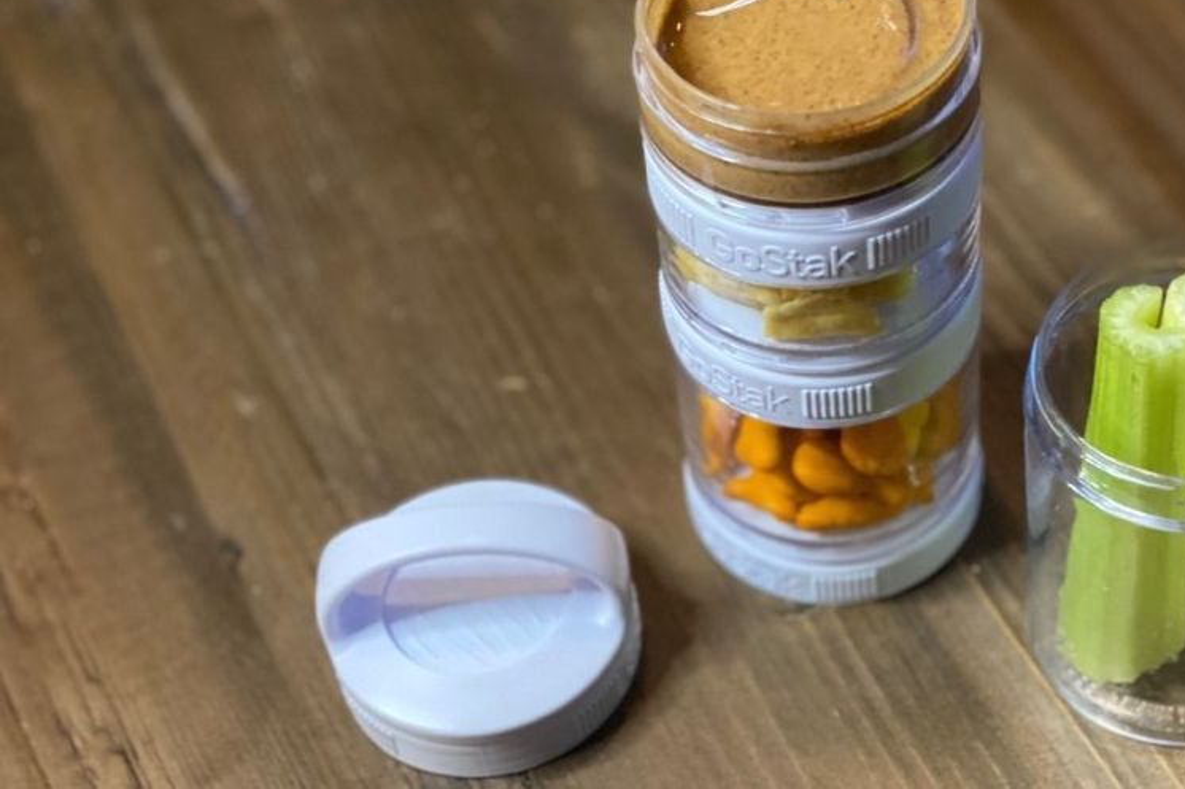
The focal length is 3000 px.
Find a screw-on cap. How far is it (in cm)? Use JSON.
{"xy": [478, 627], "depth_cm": 63.5}
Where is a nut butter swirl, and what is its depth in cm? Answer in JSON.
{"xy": [807, 50], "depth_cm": 58.5}
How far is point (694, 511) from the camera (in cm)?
67.2
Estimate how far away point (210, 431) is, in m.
0.690
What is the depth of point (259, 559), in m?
0.666
